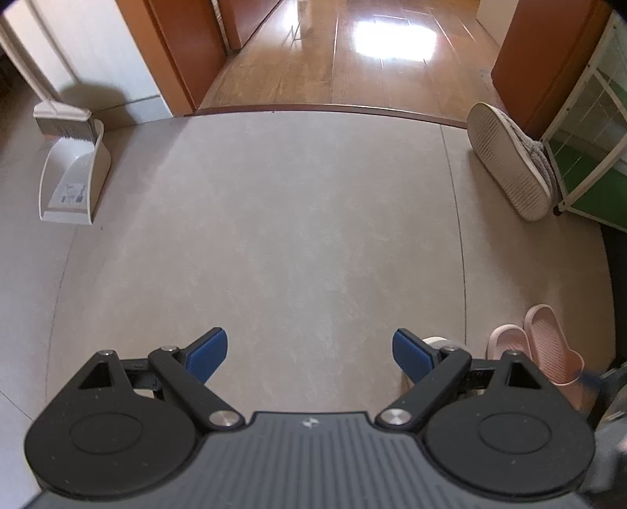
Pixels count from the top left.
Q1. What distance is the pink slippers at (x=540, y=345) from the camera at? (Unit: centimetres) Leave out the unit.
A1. 38.7

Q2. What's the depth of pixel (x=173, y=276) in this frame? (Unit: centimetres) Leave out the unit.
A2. 43.8

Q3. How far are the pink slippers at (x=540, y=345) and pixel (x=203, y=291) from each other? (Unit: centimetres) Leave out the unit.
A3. 57.9

